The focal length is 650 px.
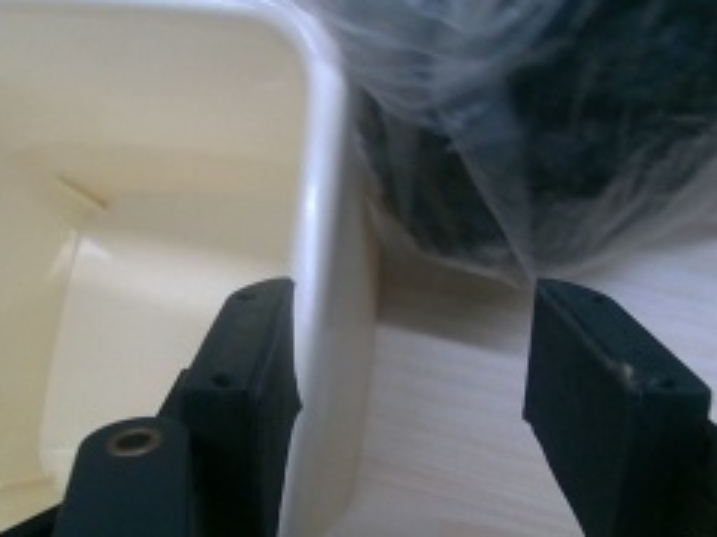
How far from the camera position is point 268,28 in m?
0.157

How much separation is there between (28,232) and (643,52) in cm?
23.7

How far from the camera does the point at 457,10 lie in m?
0.157

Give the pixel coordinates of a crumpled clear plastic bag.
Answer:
(601,73)

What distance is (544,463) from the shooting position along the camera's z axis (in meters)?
0.258

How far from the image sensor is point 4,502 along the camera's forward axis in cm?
25.1

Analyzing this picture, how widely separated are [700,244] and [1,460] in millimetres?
299

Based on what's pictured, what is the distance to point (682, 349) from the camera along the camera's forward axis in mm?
260

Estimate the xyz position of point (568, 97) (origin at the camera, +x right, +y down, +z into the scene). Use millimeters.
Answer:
(53, -43, 166)

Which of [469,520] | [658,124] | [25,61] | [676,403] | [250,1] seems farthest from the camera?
[469,520]

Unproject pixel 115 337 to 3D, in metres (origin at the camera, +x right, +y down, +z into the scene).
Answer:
(-0.109, 0.031, 0.290)

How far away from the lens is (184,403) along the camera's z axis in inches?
2.84

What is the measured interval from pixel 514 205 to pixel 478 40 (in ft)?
0.151

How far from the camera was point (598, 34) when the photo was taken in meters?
0.160

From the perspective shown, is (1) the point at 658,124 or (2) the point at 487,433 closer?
(1) the point at 658,124

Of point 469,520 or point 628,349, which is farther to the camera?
point 469,520

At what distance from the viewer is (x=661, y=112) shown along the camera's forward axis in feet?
0.572

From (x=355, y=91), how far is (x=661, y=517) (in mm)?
112
